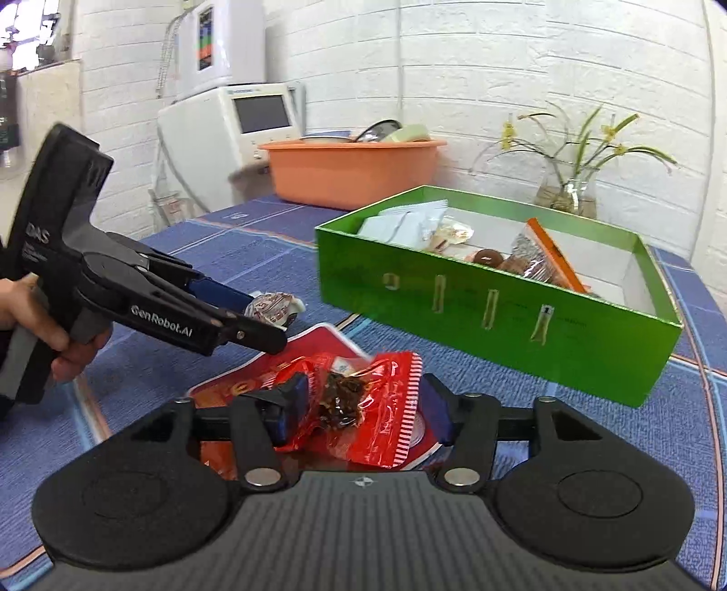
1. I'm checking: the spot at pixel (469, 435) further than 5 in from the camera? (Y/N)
N
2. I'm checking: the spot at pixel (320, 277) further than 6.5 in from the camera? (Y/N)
Y
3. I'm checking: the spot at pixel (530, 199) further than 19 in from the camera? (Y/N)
Y
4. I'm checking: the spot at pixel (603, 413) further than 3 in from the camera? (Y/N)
Y
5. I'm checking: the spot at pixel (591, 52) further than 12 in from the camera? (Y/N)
Y
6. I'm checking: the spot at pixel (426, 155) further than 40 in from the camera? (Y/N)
N
